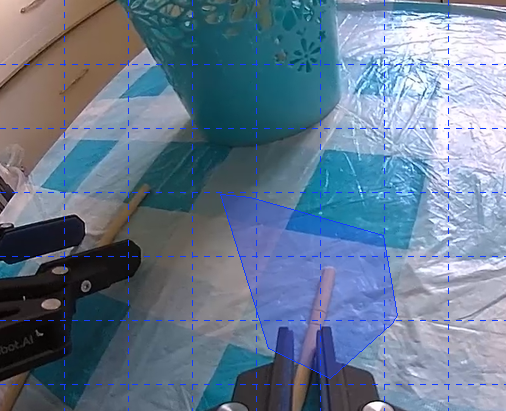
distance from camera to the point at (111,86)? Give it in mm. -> 368mm
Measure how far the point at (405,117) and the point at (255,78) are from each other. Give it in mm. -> 88mm
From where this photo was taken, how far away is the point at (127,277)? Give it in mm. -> 165mm
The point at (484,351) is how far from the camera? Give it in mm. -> 104mm
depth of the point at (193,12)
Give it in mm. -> 157mm
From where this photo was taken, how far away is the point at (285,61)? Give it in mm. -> 184mm
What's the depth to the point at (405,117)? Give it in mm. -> 200mm
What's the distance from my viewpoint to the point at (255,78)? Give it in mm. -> 188mm
